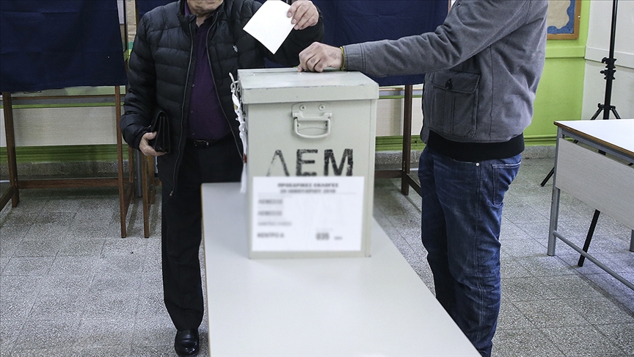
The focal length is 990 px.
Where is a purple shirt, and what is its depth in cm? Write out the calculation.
Location: (204, 92)
Edges: (185, 1), (208, 139)
Size in pixels = √((208 − 185)² + (139 − 1)²) = 140 px
Physical size ≈ 54.0 cm
Distance from the camera = focal length × physical size ÷ size in pixels = 990 × 54.0 ÷ 140 = 381.9 cm
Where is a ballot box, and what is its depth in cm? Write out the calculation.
Location: (307, 161)
Edges: (301, 73), (315, 256)
Size in pixels = √((315 − 301)² + (256 − 73)²) = 184 px
Physical size ≈ 50.0 cm
Distance from the camera = focal length × physical size ÷ size in pixels = 990 × 50.0 ÷ 184 = 269.0 cm
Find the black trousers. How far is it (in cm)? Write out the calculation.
Location: (191, 227)
Edges: (176, 328), (213, 143)
Size in pixels = √((213 − 176)² + (328 − 143)²) = 189 px
Physical size ≈ 79.8 cm
Distance from the camera = focal length × physical size ÷ size in pixels = 990 × 79.8 ÷ 189 = 418.0 cm
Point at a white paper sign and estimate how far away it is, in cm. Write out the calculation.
Location: (307, 213)
Edges: (251, 216), (362, 211)
Size in pixels = √((362 − 251)² + (216 − 211)²) = 111 px
Physical size ≈ 30.4 cm
Distance from the camera = focal length × physical size ÷ size in pixels = 990 × 30.4 ÷ 111 = 271.1 cm
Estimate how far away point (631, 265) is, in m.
5.566
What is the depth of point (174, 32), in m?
3.820
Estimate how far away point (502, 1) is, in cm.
314.7
